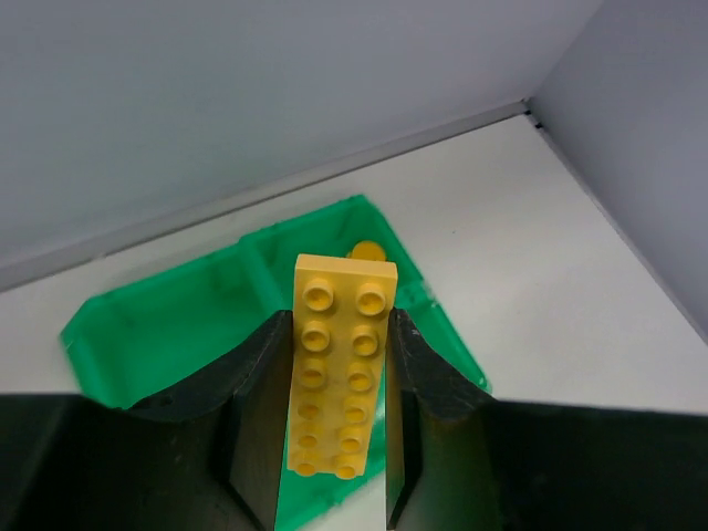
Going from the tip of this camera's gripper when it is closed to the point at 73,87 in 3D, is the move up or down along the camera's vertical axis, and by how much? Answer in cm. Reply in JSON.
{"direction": "up", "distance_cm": 14.9}

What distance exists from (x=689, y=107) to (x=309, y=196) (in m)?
0.491

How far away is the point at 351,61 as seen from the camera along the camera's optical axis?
16.92 inches

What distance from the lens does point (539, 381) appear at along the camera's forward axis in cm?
50.4

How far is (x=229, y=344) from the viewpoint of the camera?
44.5 centimetres

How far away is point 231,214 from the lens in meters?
0.510

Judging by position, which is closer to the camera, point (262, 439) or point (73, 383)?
point (262, 439)

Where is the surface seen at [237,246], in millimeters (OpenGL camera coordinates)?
(-107, 25, -412)

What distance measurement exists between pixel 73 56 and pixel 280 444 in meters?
0.303

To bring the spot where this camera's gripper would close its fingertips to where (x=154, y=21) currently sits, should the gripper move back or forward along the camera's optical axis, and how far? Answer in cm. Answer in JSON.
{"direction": "forward", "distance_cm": 14.5}

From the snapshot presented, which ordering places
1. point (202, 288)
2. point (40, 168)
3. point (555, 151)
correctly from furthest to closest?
1. point (555, 151)
2. point (202, 288)
3. point (40, 168)

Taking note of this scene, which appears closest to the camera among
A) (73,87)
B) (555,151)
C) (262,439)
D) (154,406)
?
(154,406)

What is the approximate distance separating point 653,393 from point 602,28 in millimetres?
490

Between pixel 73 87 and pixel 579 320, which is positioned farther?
pixel 579 320

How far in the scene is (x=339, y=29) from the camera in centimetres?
38.5

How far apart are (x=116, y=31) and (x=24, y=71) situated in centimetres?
6.4

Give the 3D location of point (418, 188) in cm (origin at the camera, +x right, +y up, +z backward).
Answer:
(9.3, 11.3, -58.4)

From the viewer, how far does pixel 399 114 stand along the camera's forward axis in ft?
1.853

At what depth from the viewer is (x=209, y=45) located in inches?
13.09

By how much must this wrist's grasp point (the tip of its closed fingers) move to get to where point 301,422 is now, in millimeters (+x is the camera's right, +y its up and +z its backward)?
(-12, -37, -7)

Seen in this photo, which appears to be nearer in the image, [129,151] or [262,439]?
[262,439]

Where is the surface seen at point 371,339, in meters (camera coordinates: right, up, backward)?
(0.007, -0.022, -0.140)

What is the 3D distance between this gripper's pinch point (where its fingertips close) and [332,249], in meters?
0.371

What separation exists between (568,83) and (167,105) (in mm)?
591

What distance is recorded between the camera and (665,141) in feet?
1.882

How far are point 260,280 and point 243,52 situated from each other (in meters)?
0.193

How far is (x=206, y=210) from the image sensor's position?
1.686 feet
